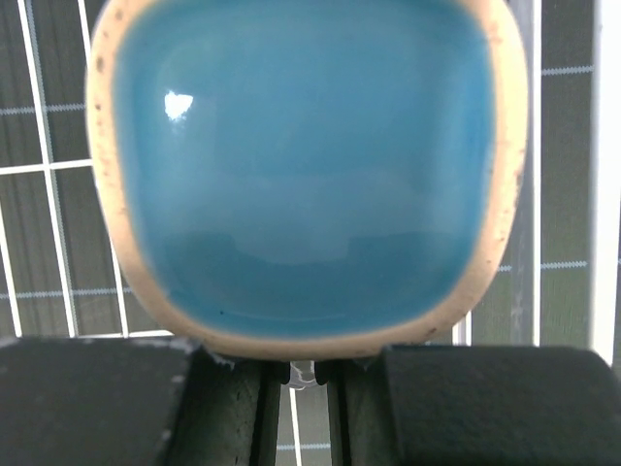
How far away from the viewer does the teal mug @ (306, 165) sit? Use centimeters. 6.5
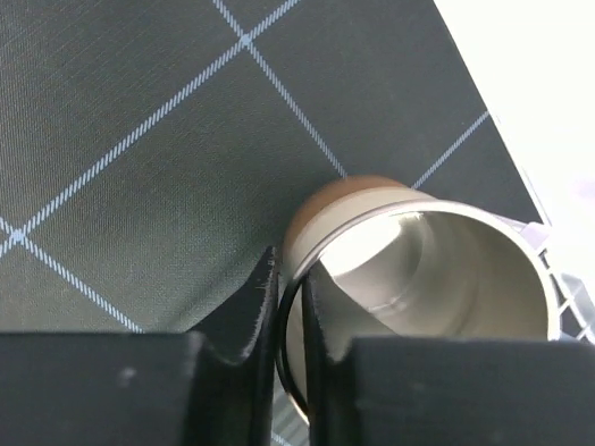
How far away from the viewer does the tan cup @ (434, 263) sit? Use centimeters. 17.8
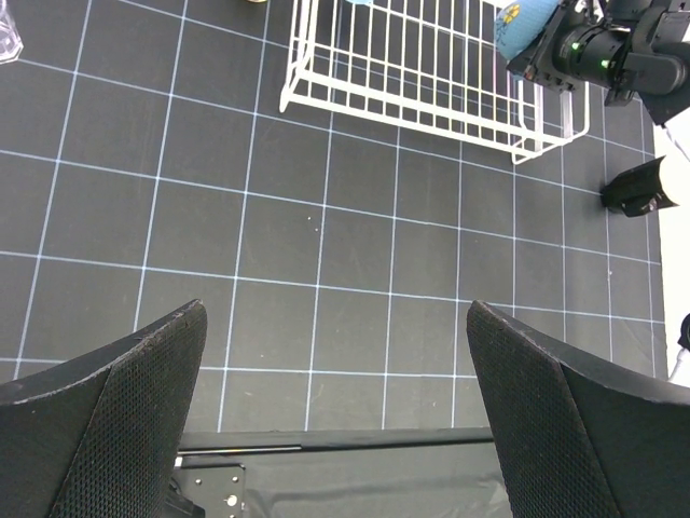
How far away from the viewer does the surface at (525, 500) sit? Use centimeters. 10.5
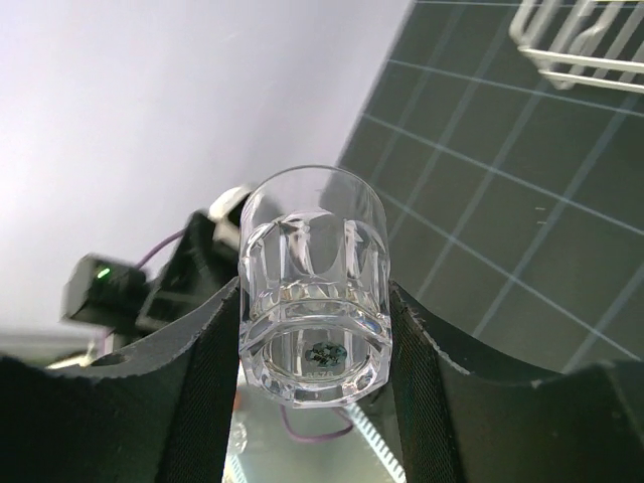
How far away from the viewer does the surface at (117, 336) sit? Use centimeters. 36.6
